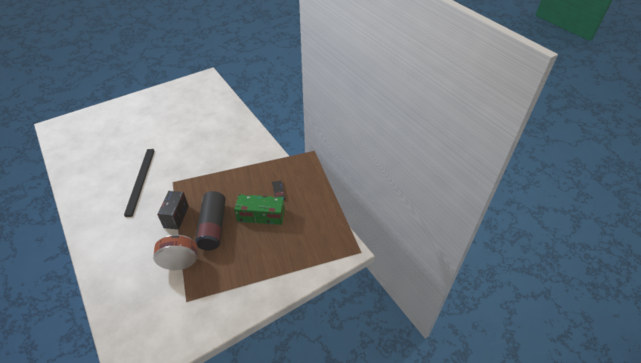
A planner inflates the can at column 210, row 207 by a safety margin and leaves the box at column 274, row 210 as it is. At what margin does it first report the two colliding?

0.028 m.

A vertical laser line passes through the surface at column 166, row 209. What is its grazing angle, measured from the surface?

90°.

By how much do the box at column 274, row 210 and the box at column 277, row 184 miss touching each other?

0.022 m.

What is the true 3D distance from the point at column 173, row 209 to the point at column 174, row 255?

0.130 m.

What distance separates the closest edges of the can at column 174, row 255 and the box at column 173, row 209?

0.075 m.

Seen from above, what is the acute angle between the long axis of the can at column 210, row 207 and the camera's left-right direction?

87°.

